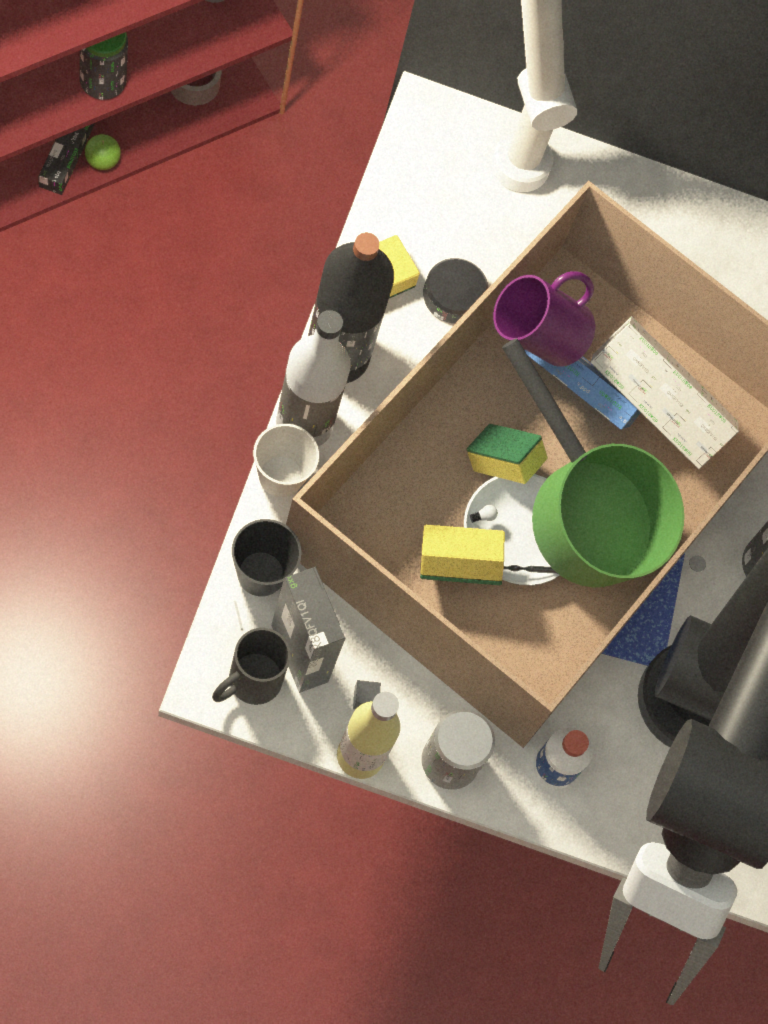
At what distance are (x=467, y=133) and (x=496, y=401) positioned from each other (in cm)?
40.9

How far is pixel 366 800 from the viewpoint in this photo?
350.0 centimetres

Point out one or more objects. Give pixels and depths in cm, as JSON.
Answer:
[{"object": "block", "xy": [365, 692], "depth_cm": 264.4}, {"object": "box", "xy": [665, 392], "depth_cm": 273.6}]

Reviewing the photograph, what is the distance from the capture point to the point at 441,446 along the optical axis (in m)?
2.81

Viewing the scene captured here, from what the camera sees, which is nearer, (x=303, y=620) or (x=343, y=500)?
(x=303, y=620)

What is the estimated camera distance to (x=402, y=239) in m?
2.91

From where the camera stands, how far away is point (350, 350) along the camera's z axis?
2724mm

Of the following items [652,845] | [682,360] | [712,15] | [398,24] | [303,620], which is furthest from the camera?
[398,24]

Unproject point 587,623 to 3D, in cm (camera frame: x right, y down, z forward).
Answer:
(26.1, 14.3, 274.5)

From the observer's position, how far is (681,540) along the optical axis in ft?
9.20

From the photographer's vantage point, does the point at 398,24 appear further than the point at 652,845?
Yes

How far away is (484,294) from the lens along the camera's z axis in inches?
106.50

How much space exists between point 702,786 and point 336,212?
6.738ft

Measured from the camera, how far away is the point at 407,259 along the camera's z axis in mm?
2855

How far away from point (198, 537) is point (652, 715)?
116.8 cm

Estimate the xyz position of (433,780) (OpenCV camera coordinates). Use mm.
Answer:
(61, 330, 2632)

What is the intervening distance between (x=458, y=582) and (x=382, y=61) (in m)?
1.58

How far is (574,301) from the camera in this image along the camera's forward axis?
2.71 metres
